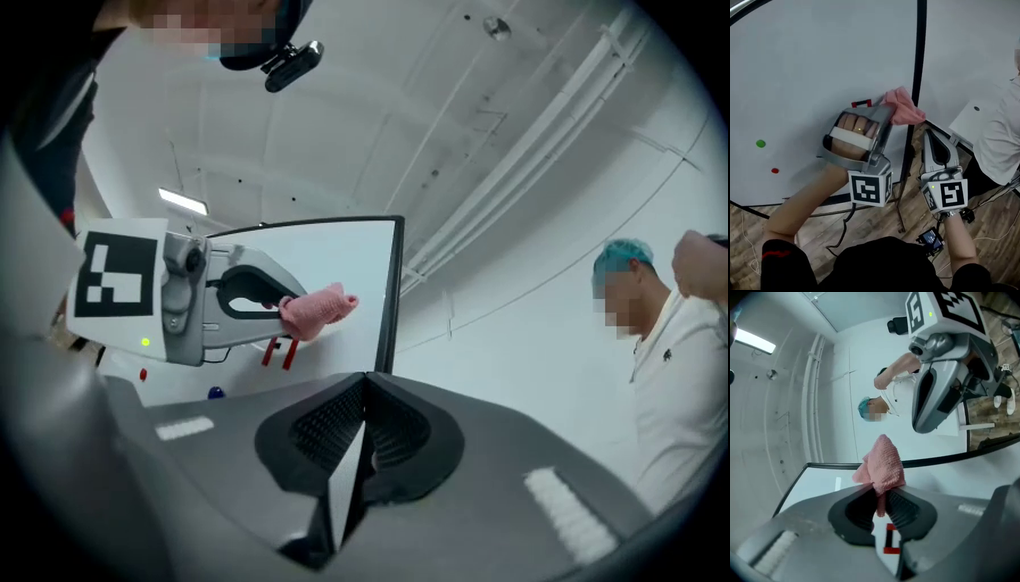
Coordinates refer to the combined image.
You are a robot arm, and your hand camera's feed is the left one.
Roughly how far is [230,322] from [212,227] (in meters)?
4.523

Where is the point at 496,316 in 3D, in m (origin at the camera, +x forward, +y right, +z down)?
(1.187, 1.068, 0.201)

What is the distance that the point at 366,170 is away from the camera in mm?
1939

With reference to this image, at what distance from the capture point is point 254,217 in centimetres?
276.6

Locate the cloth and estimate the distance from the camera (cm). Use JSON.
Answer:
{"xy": [318, 307], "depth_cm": 14.6}

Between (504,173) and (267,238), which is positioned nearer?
(267,238)

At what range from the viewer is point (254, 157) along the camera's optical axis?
1888mm

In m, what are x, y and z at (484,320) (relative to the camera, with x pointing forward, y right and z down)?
(1.298, 1.028, 0.243)

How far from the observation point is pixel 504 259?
4.205 ft

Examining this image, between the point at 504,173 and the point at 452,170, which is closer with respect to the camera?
the point at 504,173

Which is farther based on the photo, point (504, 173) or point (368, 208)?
point (368, 208)

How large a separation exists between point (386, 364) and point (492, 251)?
182.9cm

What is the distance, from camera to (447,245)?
150.2 centimetres

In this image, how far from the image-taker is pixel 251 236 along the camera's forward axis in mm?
447

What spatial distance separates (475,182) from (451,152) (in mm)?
454

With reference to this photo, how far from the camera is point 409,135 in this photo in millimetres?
1526

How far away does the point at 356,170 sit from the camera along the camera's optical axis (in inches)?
77.16

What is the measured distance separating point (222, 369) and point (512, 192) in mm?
1720
